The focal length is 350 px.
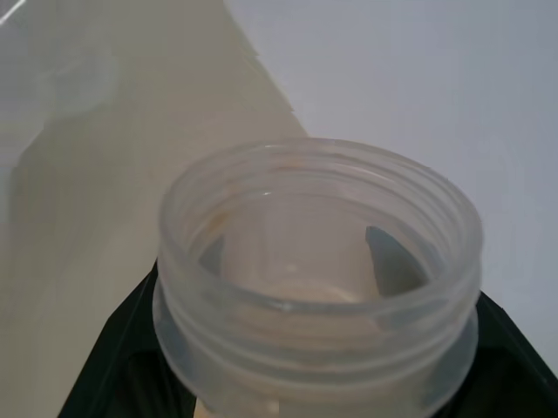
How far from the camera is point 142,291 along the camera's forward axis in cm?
6.8

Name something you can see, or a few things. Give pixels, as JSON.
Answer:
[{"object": "clear threaded-mouth container", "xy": [317, 279]}]

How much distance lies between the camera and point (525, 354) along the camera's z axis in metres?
0.061

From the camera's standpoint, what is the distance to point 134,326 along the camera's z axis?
0.200ft

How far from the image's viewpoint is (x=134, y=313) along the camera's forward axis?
0.063 metres
